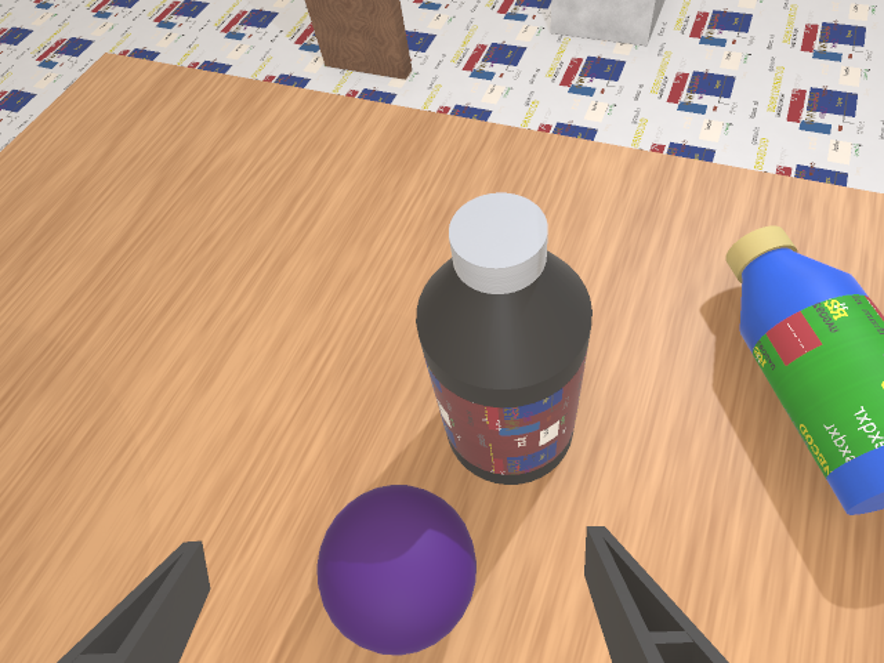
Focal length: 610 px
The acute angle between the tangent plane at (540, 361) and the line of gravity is 33°.
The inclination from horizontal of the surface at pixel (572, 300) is 57°.
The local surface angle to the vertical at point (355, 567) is 68°.
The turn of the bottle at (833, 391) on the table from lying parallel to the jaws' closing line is 79°.
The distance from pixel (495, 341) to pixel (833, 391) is 153 mm.
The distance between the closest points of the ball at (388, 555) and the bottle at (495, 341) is 25 mm.
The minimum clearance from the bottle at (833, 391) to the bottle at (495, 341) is 87 mm.
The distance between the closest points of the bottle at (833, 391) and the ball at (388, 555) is 150 mm.
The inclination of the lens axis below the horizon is 57°.
